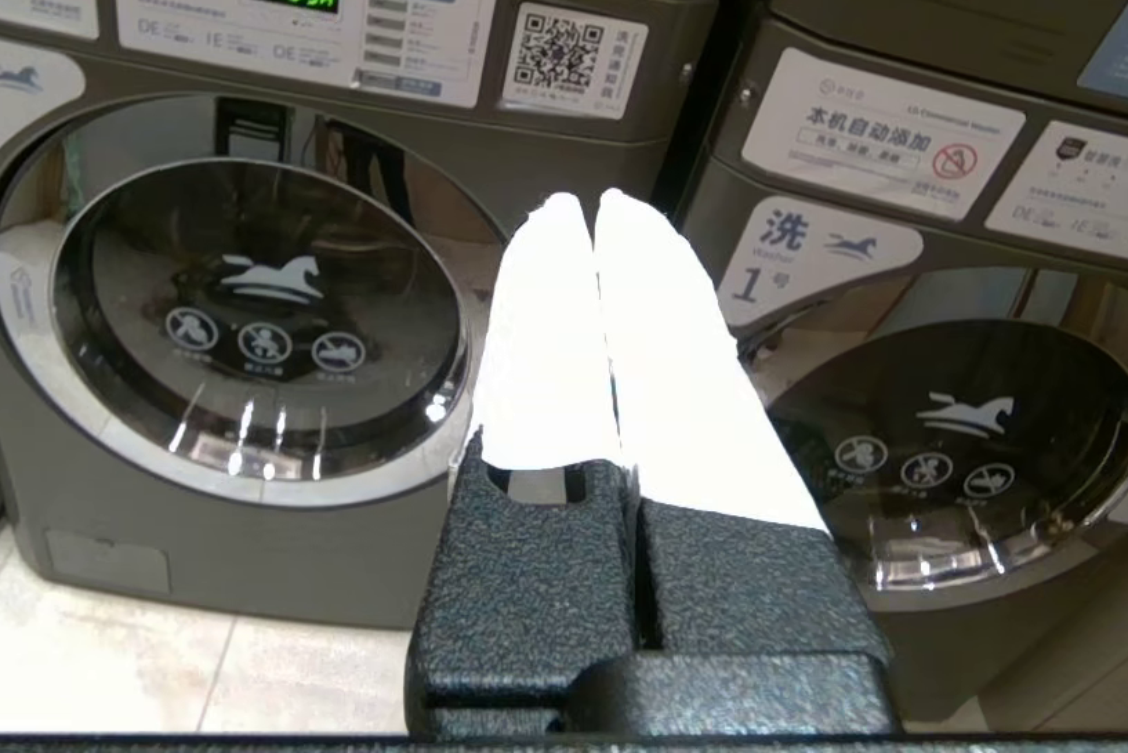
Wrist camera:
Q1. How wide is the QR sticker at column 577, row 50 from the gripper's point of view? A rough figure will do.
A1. 10 centimetres

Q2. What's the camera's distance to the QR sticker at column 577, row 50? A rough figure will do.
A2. 70 centimetres

